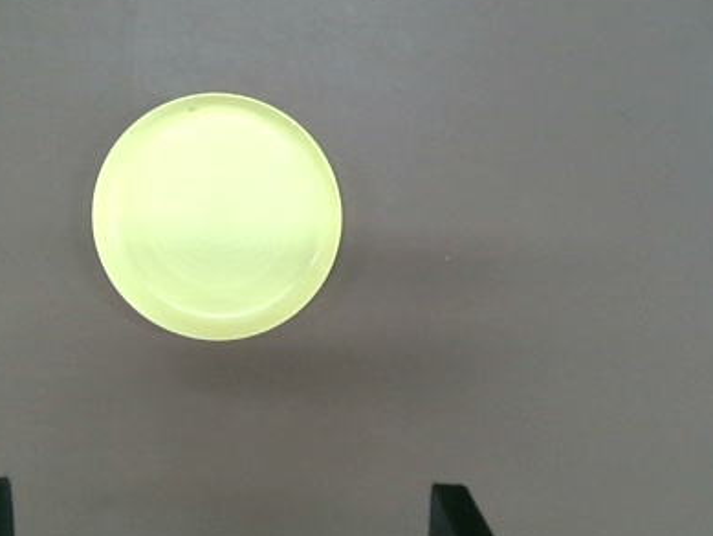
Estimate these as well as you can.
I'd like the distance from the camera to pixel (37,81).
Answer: 0.501 m
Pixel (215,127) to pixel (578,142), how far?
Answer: 0.274 m
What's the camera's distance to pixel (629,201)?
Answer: 0.567 m
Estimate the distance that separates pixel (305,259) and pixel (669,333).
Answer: 0.295 m
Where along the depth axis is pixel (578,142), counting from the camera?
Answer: 0.554 m
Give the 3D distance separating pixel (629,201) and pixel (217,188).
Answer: 0.316 m
